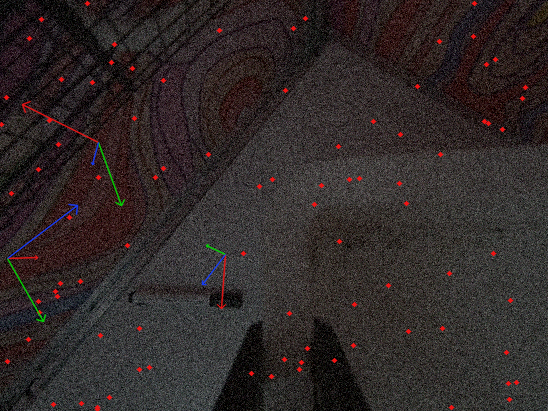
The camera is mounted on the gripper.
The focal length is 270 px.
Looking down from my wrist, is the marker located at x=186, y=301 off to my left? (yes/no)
Yes
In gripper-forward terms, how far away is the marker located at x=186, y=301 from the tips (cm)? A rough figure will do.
18
